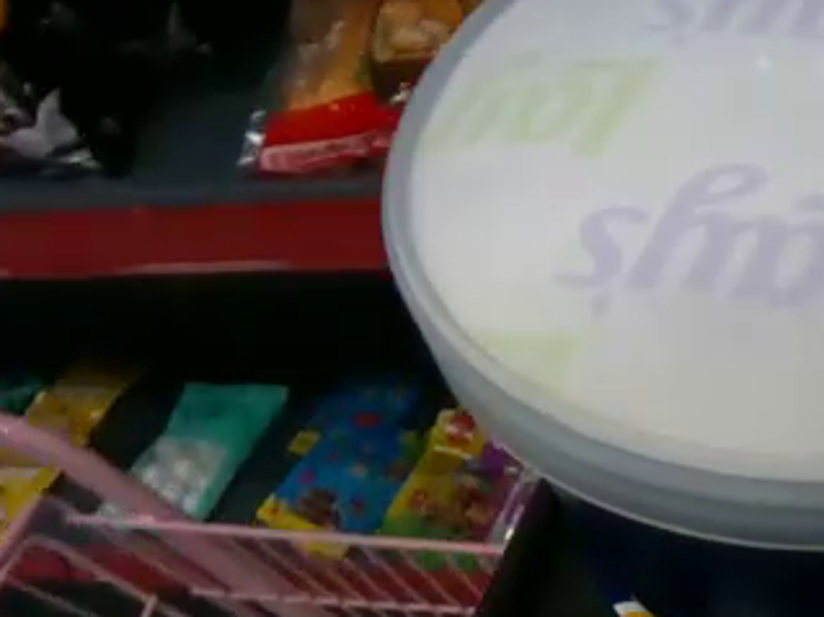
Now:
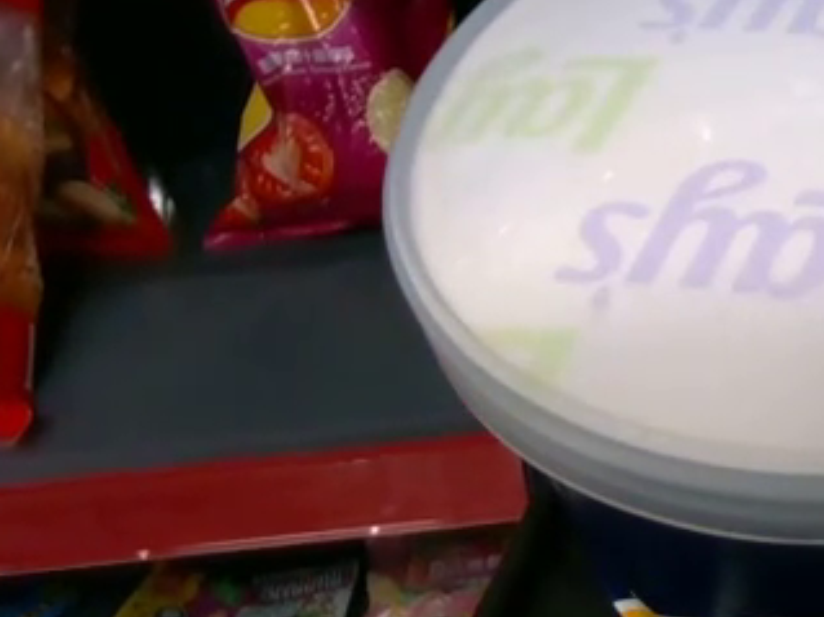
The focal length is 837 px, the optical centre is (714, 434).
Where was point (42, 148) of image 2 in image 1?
out of view
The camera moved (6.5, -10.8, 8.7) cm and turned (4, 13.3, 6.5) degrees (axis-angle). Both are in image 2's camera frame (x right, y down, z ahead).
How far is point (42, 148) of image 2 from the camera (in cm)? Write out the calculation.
Same point in image 1: out of view, so can't triangulate
Depth ≈ 41.7 cm
